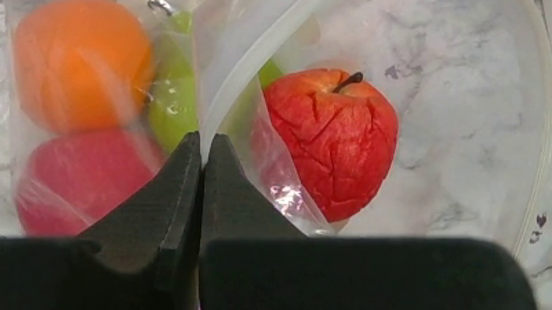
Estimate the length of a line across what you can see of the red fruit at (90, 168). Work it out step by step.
True size ≈ 7.0 cm
Opposite edges: (19, 216), (142, 134)
Apparent size = √((142 - 19)² + (216 - 134)²) = 148 px
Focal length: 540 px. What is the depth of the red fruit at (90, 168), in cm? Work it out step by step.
Depth = focal length · true size / apparent size = 540 · 7.0 / 148 = 25.5 cm
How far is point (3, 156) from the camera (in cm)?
31.4
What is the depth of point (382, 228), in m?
0.34
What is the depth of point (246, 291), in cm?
3.1
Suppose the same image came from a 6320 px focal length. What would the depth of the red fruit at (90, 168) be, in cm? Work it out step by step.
Depth = focal length · true size / apparent size = 6320 · 7.0 / 148 = 298.9 cm
